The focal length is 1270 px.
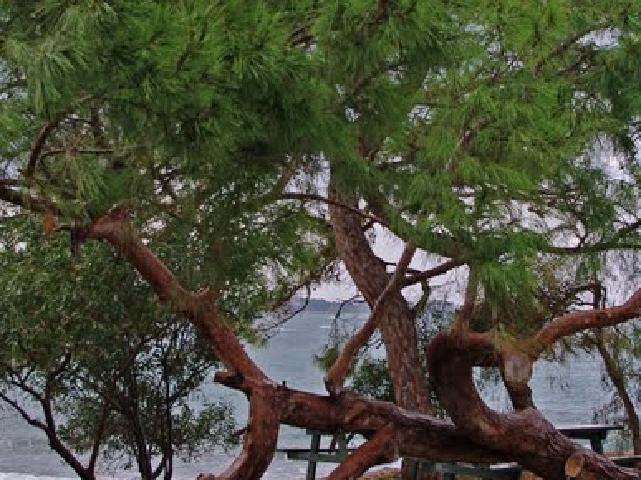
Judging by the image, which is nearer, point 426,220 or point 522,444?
point 426,220

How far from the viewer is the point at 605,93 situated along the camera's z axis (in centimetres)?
760

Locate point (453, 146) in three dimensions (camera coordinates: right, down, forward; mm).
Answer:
(705, -498, 6678)

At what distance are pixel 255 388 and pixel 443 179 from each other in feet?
6.51

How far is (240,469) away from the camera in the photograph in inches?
315

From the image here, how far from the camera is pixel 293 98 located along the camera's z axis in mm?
5832

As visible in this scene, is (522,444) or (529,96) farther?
(522,444)

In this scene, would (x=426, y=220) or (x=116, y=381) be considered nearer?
(x=426, y=220)

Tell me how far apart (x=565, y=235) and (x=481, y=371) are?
892 cm

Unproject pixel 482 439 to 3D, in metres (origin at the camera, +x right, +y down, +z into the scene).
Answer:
(1.07, 1.31, 8.35)

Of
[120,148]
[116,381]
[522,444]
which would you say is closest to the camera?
[120,148]

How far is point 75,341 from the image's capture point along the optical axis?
31.5 feet

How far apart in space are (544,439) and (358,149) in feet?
9.00

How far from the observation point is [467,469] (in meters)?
10.1

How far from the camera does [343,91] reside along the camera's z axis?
6263 millimetres

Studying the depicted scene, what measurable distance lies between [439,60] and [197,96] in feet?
4.15

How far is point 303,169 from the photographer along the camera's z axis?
7.08 metres

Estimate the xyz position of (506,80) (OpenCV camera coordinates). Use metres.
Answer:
(1.01, -0.87, 6.80)

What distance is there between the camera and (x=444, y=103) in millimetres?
6815

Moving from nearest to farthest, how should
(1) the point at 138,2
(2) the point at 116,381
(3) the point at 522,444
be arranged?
(1) the point at 138,2 < (3) the point at 522,444 < (2) the point at 116,381

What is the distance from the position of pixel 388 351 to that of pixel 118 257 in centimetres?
399

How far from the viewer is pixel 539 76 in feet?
23.2

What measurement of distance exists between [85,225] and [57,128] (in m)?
0.58
